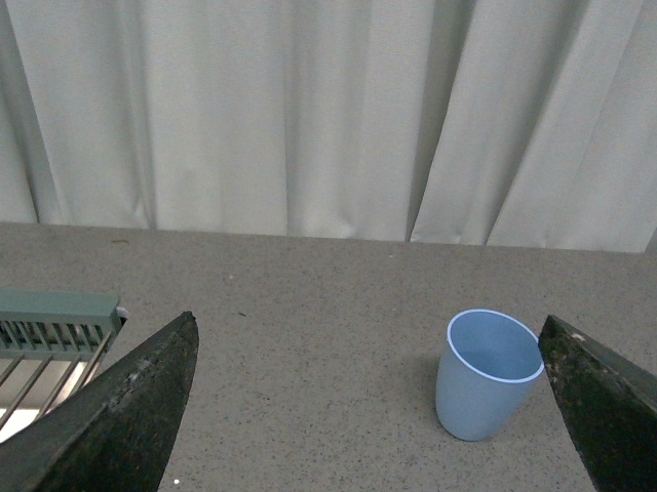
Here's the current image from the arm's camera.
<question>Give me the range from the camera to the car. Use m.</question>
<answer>I don't see the car anywhere in the frame.</answer>
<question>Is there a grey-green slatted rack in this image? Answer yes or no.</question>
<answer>yes</answer>
